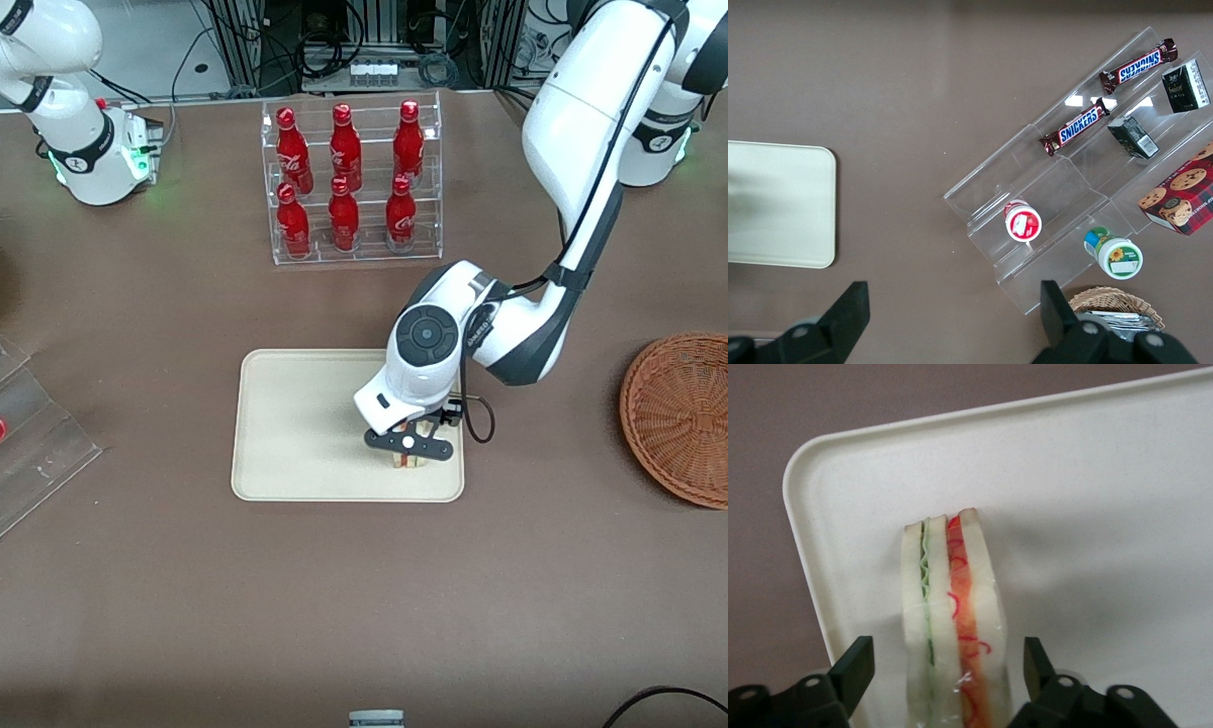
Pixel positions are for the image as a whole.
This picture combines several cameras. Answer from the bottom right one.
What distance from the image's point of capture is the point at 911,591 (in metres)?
0.15

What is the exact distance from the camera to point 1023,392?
17.8 cm

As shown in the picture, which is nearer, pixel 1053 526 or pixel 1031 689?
pixel 1031 689

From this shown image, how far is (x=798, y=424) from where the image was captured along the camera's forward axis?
0.18 metres

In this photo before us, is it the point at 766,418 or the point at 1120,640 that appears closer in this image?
the point at 766,418

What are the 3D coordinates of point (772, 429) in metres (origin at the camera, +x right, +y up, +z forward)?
(-0.122, 0.074, 0.179)

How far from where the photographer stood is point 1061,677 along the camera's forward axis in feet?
0.36

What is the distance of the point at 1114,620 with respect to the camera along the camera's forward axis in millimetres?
205

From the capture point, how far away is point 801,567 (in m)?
0.20

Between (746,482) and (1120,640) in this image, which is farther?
(1120,640)

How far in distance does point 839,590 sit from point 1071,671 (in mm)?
172

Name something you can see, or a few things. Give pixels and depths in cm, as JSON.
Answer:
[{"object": "sandwich", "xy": [951, 607], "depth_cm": 14.1}, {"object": "cream tray", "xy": [1092, 501], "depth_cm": 18.9}]

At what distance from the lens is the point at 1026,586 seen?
198mm

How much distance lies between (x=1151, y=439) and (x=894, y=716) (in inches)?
10.09

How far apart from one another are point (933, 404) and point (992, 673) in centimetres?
15.4

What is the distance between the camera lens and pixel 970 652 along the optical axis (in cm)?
13.2

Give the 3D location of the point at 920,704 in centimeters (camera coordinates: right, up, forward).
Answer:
(-2.3, -6.7, 12.6)

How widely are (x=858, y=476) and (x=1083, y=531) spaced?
0.15 metres
